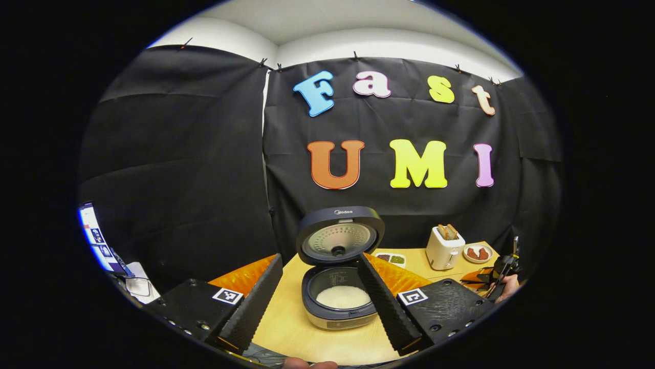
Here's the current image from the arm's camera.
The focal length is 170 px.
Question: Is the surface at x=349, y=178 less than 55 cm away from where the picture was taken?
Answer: No.

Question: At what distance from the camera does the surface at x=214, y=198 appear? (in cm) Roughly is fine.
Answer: 68 cm.

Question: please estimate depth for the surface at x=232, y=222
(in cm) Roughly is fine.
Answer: 76 cm.

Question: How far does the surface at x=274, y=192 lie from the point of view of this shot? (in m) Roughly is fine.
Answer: 0.98 m.

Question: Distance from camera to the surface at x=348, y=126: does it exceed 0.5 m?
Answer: Yes.

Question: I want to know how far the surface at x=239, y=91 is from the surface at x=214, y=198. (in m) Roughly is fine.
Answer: 0.72 m.

